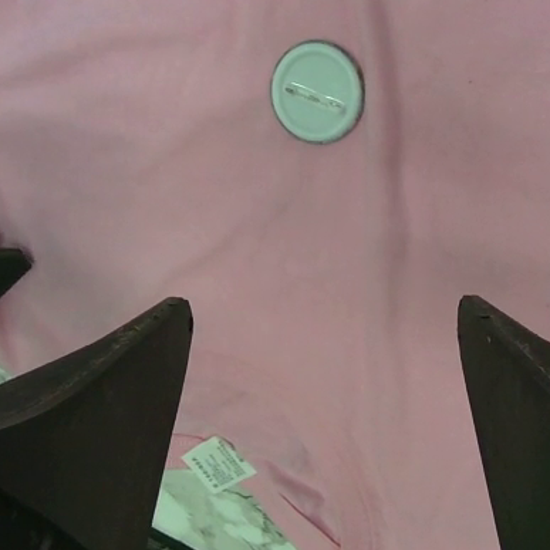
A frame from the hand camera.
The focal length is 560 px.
I'd like to know the width of the label seen at <216, 462>.
2.9 cm
